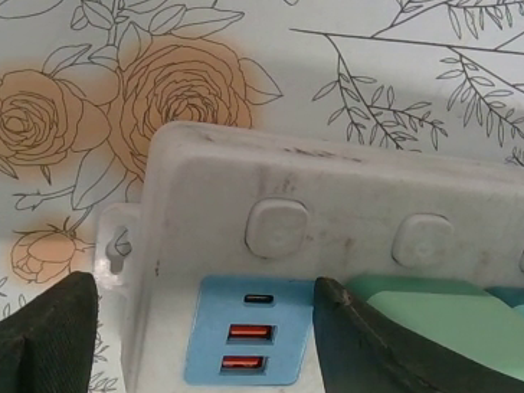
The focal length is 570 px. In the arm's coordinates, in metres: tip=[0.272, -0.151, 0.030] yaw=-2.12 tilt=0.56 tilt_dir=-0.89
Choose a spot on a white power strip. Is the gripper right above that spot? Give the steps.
White power strip: at (239, 203)
Where the gripper would land: (202, 286)
Offset right in the image ≈ 0.009 m
Offset up in the image ≈ 0.024 m
Image right, in the arm's axes = (cos(yaw), sin(yaw)) = (cos(-2.12), sin(-2.12)) = (-0.522, -0.853)
Image up, in the arm's axes = (-sin(yaw), cos(yaw)) = (0.853, -0.522)
Move = offset right * image right + offset up * image up = 0.009 * (-0.522, -0.853) + 0.024 * (0.853, -0.522) = (0.016, -0.020) m
Target = tip + move = (0.272, -0.151) + (0.016, -0.020) = (0.288, -0.171) m
Length of the move = sqrt(0.016^2 + (-0.020)^2) = 0.026 m
Lined up (within 0.02 m)? 0.026 >= 0.02, so no
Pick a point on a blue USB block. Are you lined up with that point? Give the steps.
Blue USB block: at (252, 321)
Where the gripper would land: (202, 286)
Offset right in the image ≈ 0.013 m
Offset up in the image ≈ -0.010 m
Image right, in the arm's axes = (cos(yaw), sin(yaw)) = (cos(-2.12), sin(-2.12)) = (-0.522, -0.853)
Image up, in the arm's axes = (-sin(yaw), cos(yaw)) = (0.853, -0.522)
Move = offset right * image right + offset up * image up = 0.013 * (-0.522, -0.853) + (-0.010) * (0.853, -0.522) = (-0.015, -0.006) m
Target = tip + move = (0.272, -0.151) + (-0.015, -0.006) = (0.257, -0.157) m
Length of the move = sqrt((-0.015)^2 + (-0.006)^2) = 0.016 m
Lined up (within 0.02 m)? 0.016 < 0.02, so yes
